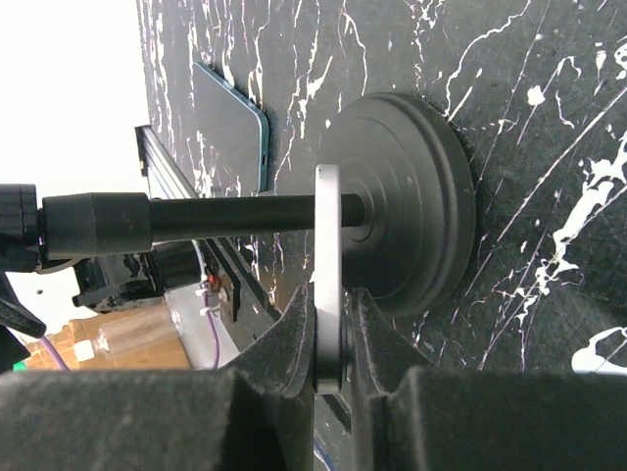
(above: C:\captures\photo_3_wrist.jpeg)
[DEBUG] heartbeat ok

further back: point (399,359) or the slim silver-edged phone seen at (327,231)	The slim silver-edged phone seen at (327,231)
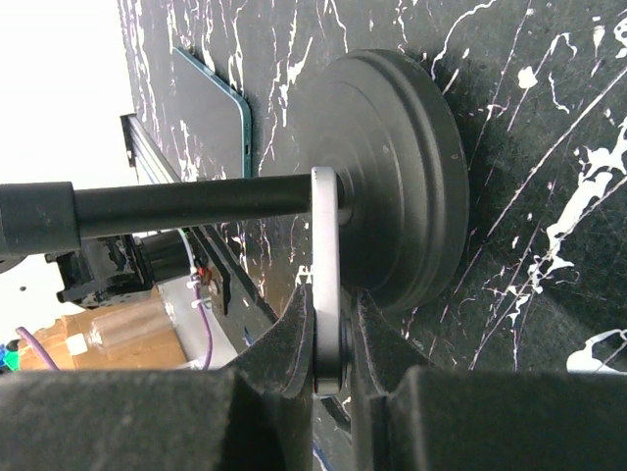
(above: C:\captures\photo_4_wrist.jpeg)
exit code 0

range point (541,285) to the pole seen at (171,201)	135 mm
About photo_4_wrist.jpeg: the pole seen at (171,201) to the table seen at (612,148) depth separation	35 mm
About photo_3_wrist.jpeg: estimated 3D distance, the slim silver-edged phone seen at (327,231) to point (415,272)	89 mm
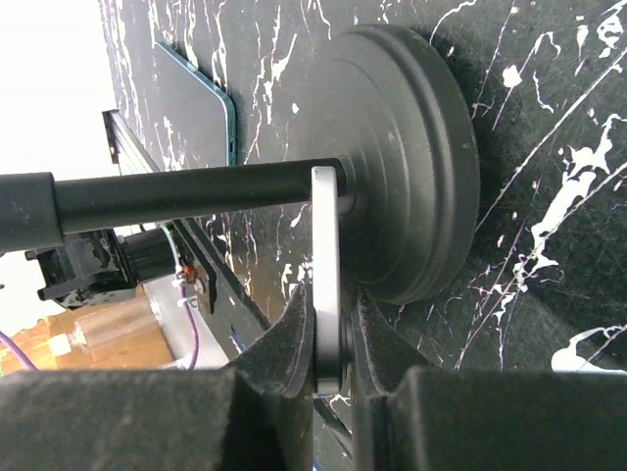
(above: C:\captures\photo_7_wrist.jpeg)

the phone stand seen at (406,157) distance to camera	141 mm
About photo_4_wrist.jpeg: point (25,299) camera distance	465 mm
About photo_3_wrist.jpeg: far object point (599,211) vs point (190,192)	Point (190,192)
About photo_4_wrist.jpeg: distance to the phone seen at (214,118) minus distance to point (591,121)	246 mm
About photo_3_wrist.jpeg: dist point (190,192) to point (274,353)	516 mm
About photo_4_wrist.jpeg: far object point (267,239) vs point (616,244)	Point (267,239)
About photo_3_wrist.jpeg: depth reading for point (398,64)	199 mm
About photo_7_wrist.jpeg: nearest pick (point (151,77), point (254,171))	Point (254,171)
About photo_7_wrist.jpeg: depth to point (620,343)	125 mm
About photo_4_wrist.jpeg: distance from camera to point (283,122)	280 mm
